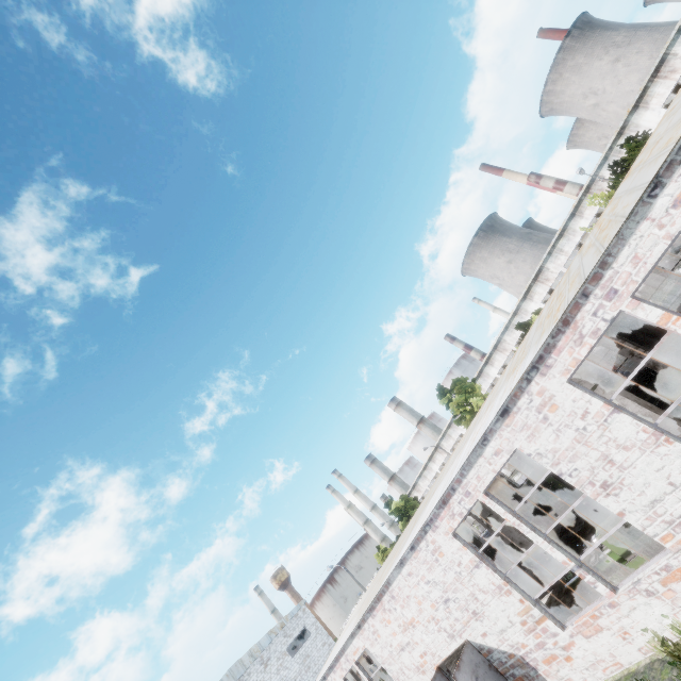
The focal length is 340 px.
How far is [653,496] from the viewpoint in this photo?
660cm

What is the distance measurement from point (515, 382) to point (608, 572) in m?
5.72

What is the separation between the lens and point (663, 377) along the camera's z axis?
14.8 m

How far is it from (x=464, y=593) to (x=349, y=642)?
7845mm

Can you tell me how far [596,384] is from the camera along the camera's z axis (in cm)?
925

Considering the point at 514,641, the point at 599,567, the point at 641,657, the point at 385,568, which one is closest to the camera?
the point at 641,657

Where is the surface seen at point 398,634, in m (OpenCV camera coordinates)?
(2.12, 10.75, 12.45)

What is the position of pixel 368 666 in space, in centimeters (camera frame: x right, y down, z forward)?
(461, 5328, 5562)

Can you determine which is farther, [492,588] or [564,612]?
[564,612]

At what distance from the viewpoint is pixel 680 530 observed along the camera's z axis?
6461 mm

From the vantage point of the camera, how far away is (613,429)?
22.1 feet

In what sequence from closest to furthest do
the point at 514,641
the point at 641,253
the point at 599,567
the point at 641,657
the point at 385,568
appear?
the point at 641,253, the point at 641,657, the point at 599,567, the point at 514,641, the point at 385,568

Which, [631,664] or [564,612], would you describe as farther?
[564,612]

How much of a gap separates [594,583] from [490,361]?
36404 millimetres

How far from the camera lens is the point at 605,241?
6.48 meters

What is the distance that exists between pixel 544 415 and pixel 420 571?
7.04 meters

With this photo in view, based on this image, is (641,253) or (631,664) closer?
(641,253)

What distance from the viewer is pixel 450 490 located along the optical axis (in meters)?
9.51

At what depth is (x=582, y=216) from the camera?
32781 millimetres

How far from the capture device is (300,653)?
3597 cm

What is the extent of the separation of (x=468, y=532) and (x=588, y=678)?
667 inches

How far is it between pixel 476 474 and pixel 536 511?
16.0 m

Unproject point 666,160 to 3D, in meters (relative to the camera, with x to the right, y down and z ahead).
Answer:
(5.19, -2.87, 5.41)
